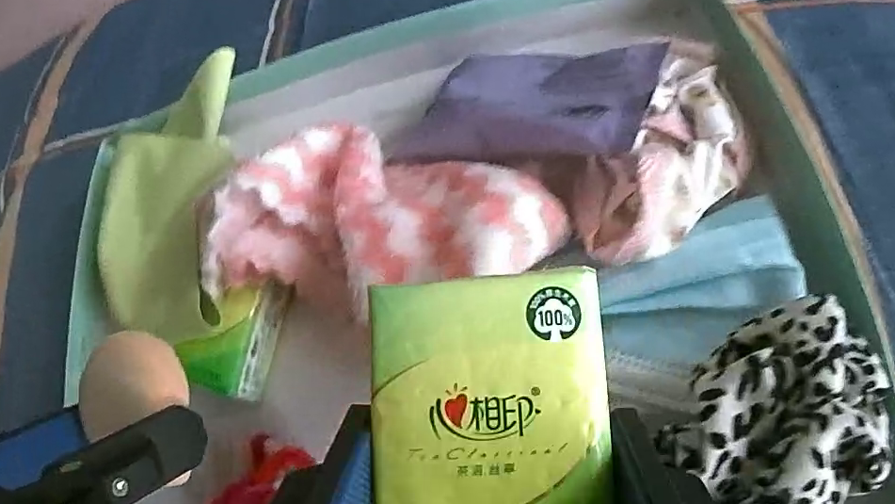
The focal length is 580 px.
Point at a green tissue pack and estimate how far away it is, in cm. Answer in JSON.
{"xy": [494, 433], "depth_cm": 10.2}
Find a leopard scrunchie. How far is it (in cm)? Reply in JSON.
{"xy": [796, 403], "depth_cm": 12.2}
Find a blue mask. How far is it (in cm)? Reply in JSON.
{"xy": [721, 283], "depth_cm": 16.1}
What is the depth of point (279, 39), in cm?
27.2
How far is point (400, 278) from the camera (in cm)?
15.3
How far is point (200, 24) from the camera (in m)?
0.299
